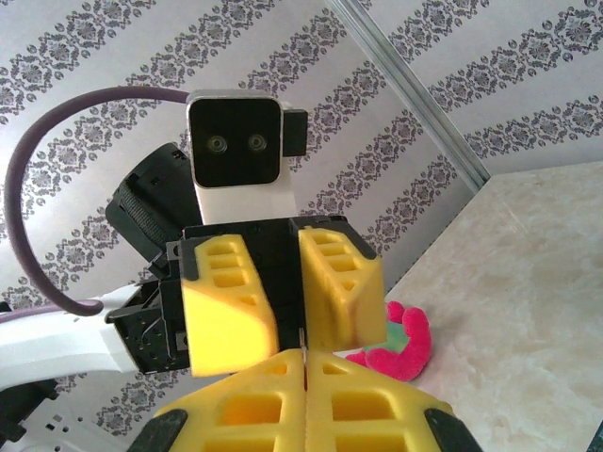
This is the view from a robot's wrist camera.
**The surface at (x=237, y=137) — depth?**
17.5 centimetres from the camera.

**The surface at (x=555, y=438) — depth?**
34.2 centimetres from the camera.

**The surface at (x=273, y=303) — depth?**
18.7 centimetres from the camera.

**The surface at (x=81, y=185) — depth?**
66.8 centimetres from the camera.

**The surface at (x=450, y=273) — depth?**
65.4 centimetres from the camera.

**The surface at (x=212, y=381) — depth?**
72.1 centimetres from the camera.

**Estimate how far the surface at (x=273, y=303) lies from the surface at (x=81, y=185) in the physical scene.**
Approximately 62.8 centimetres.

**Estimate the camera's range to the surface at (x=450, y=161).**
85.9 centimetres from the camera.

